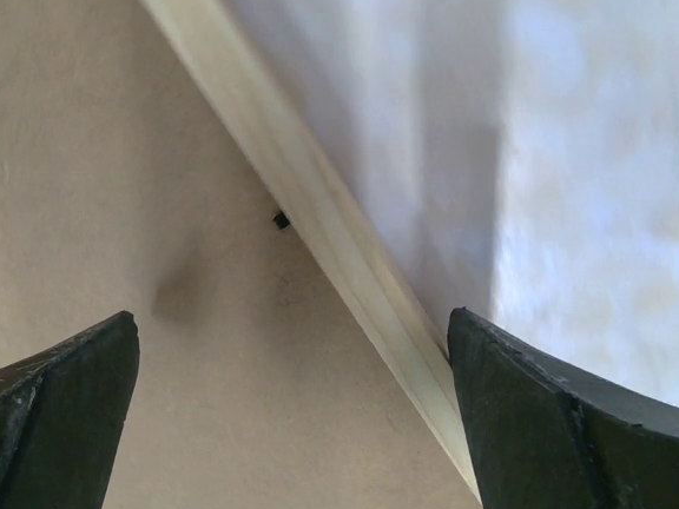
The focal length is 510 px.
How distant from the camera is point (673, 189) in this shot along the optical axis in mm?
144

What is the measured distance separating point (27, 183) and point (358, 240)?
0.104 m

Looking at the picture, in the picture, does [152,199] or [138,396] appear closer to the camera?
[152,199]

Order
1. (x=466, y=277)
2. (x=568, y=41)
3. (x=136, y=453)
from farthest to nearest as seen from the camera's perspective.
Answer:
(x=136, y=453)
(x=466, y=277)
(x=568, y=41)

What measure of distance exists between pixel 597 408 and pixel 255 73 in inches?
4.32

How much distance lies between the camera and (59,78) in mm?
141

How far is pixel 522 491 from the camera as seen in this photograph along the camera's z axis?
0.102 meters

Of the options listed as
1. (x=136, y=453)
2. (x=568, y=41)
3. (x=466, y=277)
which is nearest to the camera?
(x=568, y=41)

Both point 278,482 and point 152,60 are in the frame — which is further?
point 278,482

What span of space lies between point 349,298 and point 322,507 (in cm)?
8.3

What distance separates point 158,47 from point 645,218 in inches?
5.65

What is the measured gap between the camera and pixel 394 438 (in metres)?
0.173

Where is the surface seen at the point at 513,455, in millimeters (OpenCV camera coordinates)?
(35, 41, 105)

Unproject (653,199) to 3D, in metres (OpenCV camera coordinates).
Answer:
(0.086, -0.015, 0.145)

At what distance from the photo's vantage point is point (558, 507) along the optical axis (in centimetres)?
8.8

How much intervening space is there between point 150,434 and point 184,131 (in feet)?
0.352

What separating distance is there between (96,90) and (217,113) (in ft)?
0.120

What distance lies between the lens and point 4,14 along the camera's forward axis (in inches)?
5.37

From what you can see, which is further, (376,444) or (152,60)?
(376,444)

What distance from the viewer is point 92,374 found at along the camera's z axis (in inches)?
4.36

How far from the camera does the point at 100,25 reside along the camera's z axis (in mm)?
136

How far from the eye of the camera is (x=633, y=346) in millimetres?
160

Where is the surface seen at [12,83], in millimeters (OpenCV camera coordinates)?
(-96, -51, 142)
